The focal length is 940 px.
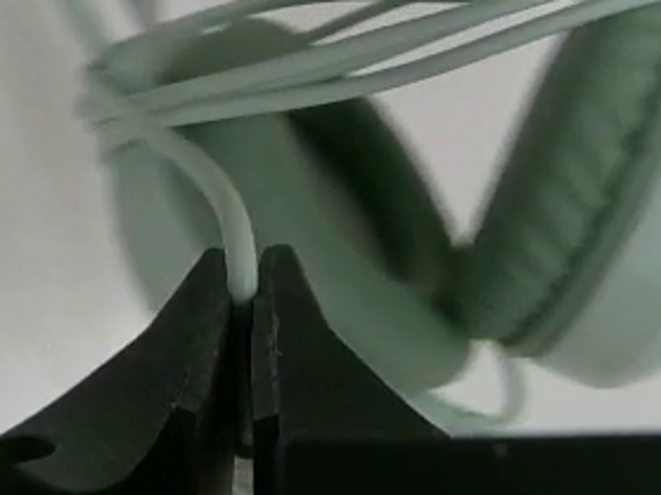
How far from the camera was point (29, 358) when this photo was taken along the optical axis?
479 mm

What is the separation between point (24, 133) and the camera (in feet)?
1.590

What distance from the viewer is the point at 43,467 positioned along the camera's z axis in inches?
2.65

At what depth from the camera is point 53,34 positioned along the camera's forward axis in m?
0.494

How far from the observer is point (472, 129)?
23.57 inches

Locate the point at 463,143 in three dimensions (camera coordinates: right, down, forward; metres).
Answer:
(0.083, -0.067, 0.595)

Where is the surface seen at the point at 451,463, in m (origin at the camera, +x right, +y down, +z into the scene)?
(0.004, 0.008, 0.034)

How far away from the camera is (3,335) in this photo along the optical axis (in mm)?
475

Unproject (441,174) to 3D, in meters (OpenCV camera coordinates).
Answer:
(0.069, -0.047, 0.587)

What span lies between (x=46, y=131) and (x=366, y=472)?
19.11 inches

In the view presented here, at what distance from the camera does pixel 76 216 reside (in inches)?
19.42

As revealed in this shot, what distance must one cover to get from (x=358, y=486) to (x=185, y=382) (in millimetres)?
61

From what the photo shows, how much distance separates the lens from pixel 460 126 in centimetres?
59.5

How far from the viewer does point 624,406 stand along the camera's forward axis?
2.069 feet
